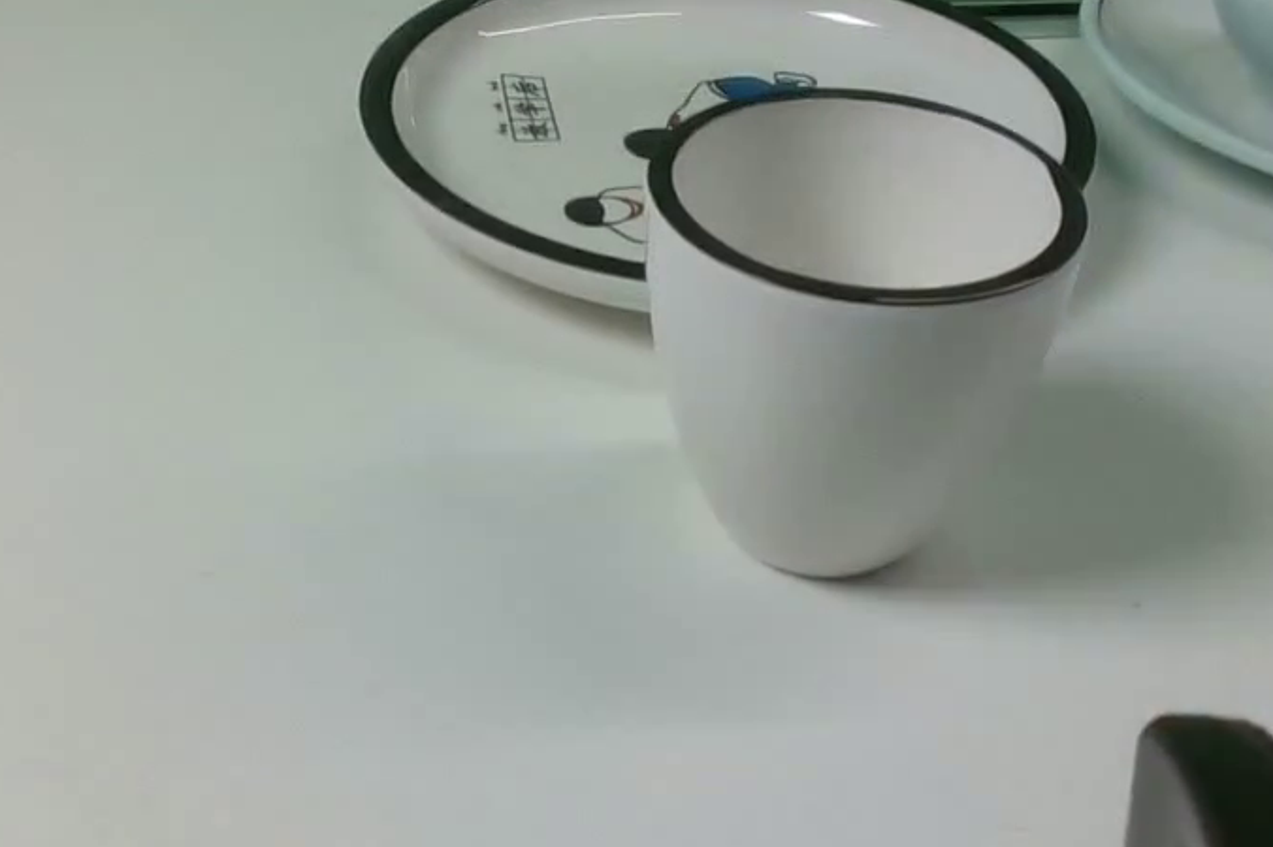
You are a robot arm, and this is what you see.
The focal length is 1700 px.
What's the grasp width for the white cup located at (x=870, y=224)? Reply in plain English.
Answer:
From the image, the width of the white cup located at (x=870, y=224) is estimated at 67 millimetres.
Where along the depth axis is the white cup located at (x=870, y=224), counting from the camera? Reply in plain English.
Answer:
The range from the camera to the white cup located at (x=870, y=224) is 333 millimetres.
